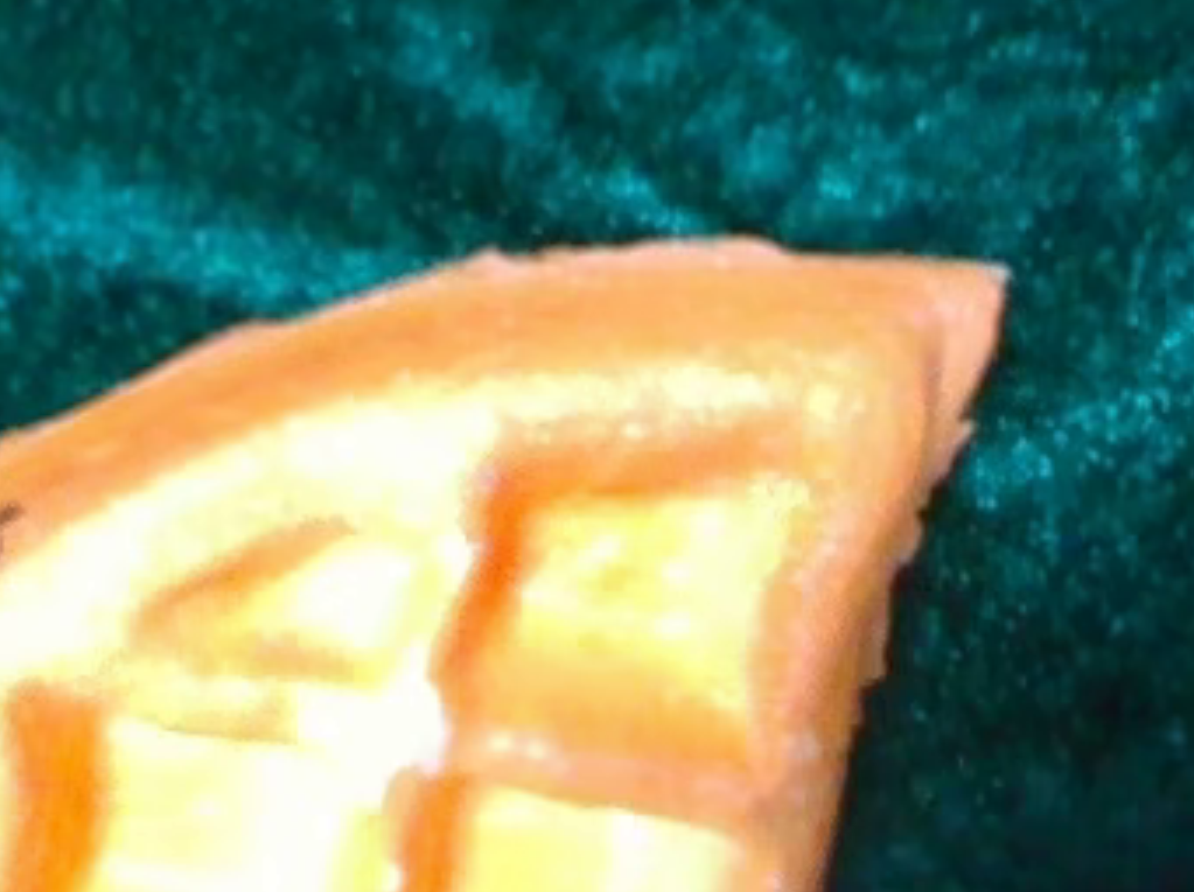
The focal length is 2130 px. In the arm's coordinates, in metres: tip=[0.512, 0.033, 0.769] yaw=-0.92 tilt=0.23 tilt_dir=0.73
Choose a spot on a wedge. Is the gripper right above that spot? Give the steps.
Wedge: pixel (390, 697)
Going straight down, the gripper lands at: (405, 845)
Error right in the image ≈ -0.001 m
Error up in the image ≈ 0.008 m
Image right, in the arm's axes = (cos(yaw), sin(yaw)) = (cos(-0.92), sin(-0.92)) = (0.606, -0.796)
Image up, in the arm's axes = (-sin(yaw), cos(yaw)) = (0.796, 0.606)
Move = error right * image right + error up * image up = -0.001 * (0.606, -0.796) + 0.008 * (0.796, 0.606) = (0.006, 0.006) m
Target = tip + move = (0.512, 0.033) + (0.006, 0.006) = (0.518, 0.039) m
Distance to move = sqrt(0.006^2 + 0.006^2) = 0.008 m
Lined up (within 0.02 m)? 0.008 < 0.02, so yes
